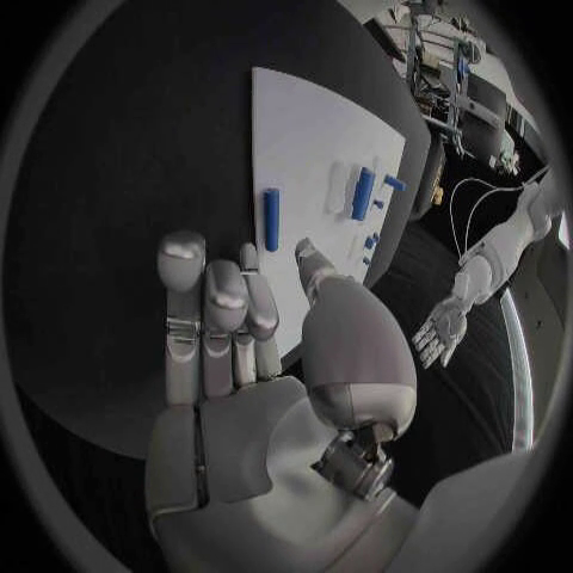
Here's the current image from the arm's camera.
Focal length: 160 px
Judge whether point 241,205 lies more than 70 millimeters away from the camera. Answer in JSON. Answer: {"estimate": true}
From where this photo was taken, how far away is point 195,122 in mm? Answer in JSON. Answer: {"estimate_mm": 79}
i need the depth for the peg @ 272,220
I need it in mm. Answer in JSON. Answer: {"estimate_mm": 137}
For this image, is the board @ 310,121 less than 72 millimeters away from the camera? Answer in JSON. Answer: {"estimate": false}
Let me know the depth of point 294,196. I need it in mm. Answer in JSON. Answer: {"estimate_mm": 159}
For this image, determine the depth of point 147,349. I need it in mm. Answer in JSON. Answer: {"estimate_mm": 140}
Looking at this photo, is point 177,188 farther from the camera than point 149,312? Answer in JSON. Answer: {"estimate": false}
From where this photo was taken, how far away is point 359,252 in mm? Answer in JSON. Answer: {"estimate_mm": 348}
